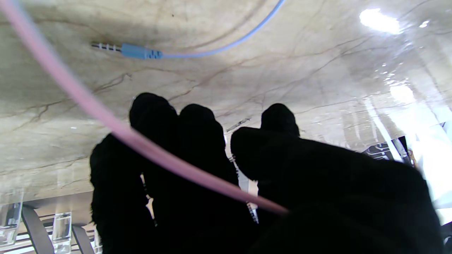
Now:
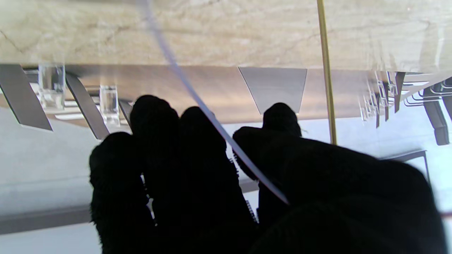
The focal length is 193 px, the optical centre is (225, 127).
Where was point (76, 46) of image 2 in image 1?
[34, 193]
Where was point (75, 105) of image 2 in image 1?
[26, 238]
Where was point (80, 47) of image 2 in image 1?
[38, 193]
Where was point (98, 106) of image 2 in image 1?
[50, 234]
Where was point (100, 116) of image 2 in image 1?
[51, 246]
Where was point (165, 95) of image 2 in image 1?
hidden
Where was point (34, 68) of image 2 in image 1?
out of view
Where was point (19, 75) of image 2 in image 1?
out of view
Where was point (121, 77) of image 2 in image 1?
[76, 201]
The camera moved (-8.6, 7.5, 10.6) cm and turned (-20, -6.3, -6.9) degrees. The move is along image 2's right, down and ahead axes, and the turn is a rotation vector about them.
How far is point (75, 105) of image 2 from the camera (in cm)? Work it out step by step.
Match in image 1: (26, 238)
Lens distortion: too large to triangulate
Depth ~ 39.1 cm
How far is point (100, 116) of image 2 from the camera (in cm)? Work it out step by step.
Match in image 1: (51, 246)
Lens distortion: too large to triangulate
Depth ~ 39.9 cm
